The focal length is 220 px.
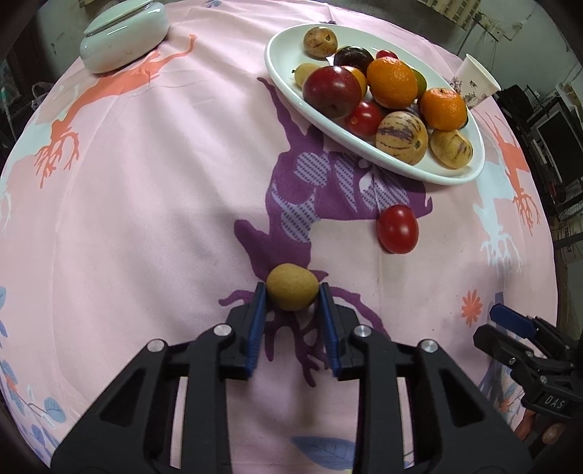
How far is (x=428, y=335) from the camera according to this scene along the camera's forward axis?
13.3 centimetres

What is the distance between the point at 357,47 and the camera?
15.7cm

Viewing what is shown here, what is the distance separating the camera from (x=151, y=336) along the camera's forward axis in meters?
0.107

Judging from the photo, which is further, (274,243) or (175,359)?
(274,243)

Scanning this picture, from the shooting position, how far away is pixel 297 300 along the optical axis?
113 millimetres

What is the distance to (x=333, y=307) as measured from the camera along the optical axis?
0.098m

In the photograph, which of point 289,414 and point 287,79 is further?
point 287,79

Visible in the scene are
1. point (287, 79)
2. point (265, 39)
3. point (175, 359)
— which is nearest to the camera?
point (175, 359)

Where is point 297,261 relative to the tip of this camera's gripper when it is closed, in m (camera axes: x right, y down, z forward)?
(0.004, -0.017, 0.004)

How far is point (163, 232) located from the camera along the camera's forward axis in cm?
12.6

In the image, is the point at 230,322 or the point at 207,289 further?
the point at 207,289

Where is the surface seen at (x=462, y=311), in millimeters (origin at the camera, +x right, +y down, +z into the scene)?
(148, 69, 143)

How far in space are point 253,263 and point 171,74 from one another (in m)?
0.213

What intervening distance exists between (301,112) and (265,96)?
0.055 m

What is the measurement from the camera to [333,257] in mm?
139

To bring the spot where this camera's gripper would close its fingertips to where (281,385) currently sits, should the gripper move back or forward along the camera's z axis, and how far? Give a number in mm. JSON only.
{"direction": "back", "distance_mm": 19}

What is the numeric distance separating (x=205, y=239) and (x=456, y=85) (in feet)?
1.264

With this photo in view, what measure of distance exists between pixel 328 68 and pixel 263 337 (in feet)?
0.571

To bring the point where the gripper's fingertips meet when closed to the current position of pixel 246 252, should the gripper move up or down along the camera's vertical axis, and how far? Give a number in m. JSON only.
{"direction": "up", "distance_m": 0.022}

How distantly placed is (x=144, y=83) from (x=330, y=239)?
0.241m

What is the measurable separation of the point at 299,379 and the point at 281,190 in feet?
0.397

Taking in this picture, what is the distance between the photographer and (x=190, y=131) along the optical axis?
149 mm

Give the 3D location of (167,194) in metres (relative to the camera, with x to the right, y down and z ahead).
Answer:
(-0.084, -0.025, 0.133)

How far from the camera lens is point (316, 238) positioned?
0.141m

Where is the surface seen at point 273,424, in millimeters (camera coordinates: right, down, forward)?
(-11, 121, 102)

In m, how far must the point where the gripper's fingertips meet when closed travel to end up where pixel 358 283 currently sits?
0.044

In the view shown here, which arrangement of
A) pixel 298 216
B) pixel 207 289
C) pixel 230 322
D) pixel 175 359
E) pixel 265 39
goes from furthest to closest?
pixel 265 39 → pixel 298 216 → pixel 207 289 → pixel 230 322 → pixel 175 359
